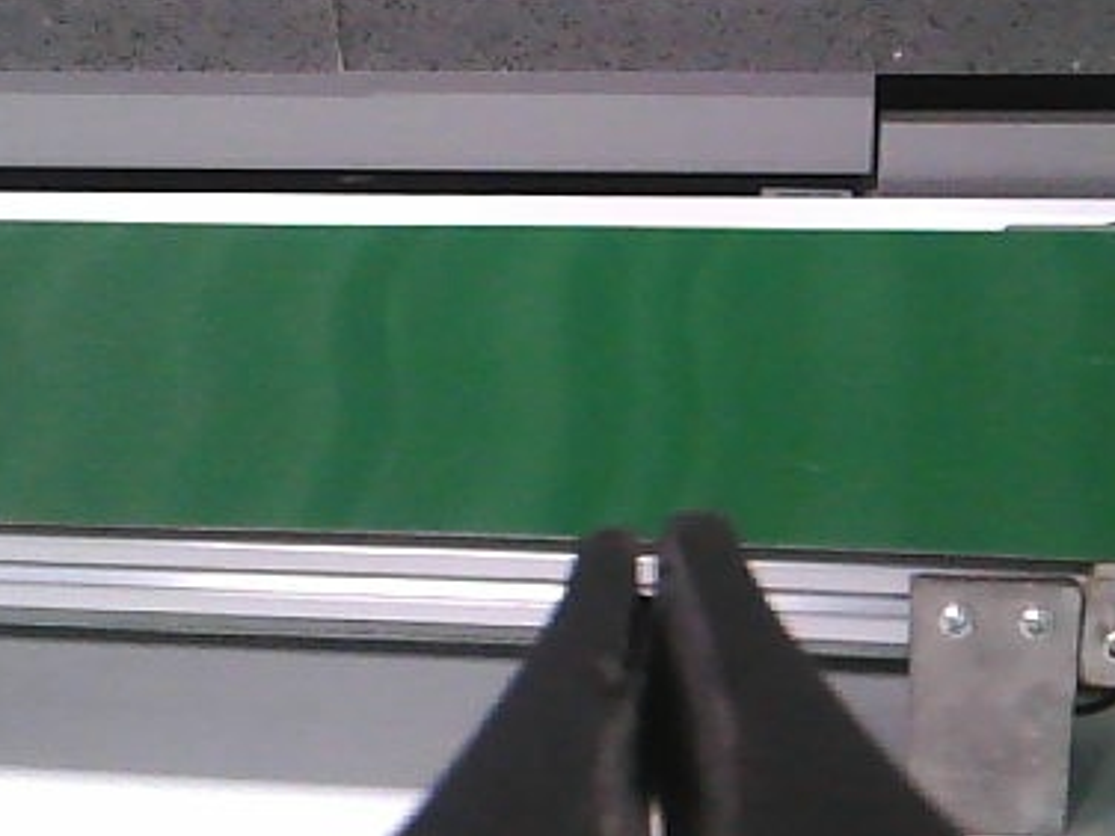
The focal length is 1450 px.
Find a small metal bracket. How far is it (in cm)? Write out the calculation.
Location: (991, 638)
Edges: (911, 705), (1072, 705)
Apparent span = 1072 - 911 = 161 px
Real span ~ 3.2 cm
Distance from the camera = focal length * real span / apparent span = 1450 * 3.2 / 161 = 28.8 cm
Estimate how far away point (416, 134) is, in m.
0.62
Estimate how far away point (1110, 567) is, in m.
0.29
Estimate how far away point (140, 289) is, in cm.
41.9
